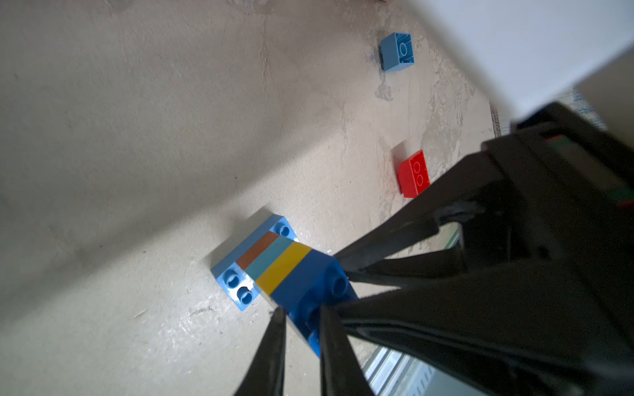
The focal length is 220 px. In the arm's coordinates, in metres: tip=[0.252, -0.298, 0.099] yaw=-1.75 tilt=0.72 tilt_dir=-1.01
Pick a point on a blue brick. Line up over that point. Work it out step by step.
Blue brick: at (397, 51)
Where the gripper would land: (307, 317)
Offset right in the picture: about 0.159 m
Offset up in the picture: about 0.189 m
Picture right, in the arm's axes = (cos(yaw), sin(yaw)) = (cos(-1.75), sin(-1.75)) = (-0.178, -0.984)
Picture up, in the arm's axes = (-sin(yaw), cos(yaw)) = (0.984, -0.178)
Move = offset right * picture right + offset up * picture up = 0.159 * (-0.178, -0.984) + 0.189 * (0.984, -0.178) = (0.158, -0.190) m
Goal = tip + move = (0.252, -0.298) + (0.158, -0.190) = (0.410, -0.488) m
Distance to move = sqrt(0.158^2 + (-0.190)^2) = 0.247 m
Lined up before moving (within 0.02 m)? 0.247 >= 0.02, so no
